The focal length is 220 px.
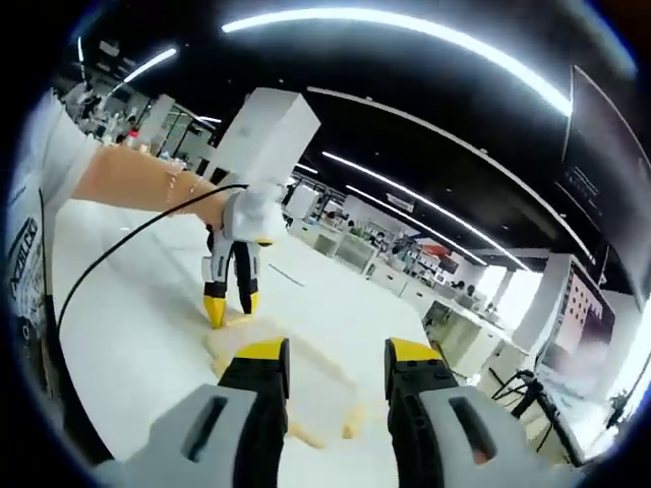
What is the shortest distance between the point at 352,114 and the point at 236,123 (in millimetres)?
2068

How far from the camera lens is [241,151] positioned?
3.01 meters

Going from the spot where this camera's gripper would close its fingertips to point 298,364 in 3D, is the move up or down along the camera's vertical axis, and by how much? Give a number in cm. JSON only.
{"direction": "down", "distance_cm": 11.0}

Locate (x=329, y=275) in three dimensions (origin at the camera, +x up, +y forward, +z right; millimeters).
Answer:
(-110, 853, -28)

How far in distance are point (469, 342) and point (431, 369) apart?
3114 mm

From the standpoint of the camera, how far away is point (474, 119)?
1923 mm

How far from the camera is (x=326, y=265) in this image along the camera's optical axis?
985mm

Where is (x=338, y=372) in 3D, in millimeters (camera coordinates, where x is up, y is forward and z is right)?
(-195, 296, 3)

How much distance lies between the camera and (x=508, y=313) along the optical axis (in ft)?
12.51

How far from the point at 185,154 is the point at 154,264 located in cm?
611.4

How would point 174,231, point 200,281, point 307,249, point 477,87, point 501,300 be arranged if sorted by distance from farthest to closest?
point 501,300 → point 477,87 → point 307,249 → point 174,231 → point 200,281

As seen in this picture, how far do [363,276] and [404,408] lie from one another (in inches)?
94.04

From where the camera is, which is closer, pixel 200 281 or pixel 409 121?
pixel 200 281

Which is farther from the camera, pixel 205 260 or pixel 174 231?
pixel 174 231

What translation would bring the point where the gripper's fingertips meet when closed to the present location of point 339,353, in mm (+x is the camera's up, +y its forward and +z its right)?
(-134, 226, -6)

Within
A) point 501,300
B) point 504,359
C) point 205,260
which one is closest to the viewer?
point 205,260

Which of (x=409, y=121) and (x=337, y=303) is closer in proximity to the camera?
(x=337, y=303)

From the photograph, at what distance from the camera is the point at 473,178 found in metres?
3.01

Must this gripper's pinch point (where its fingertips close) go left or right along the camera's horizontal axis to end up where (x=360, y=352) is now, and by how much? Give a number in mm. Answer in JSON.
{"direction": "right", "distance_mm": 37}

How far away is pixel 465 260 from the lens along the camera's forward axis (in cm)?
482.7

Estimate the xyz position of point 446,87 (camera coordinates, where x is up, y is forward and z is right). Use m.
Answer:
(1.855, 1.745, 1.277)

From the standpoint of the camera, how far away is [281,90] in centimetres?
297.7

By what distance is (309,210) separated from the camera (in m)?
2.90

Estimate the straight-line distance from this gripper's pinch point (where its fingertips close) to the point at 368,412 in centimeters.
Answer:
20.2

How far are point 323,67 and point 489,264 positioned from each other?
576.2 centimetres

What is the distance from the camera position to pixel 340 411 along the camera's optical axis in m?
0.21

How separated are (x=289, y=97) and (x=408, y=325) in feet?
12.28
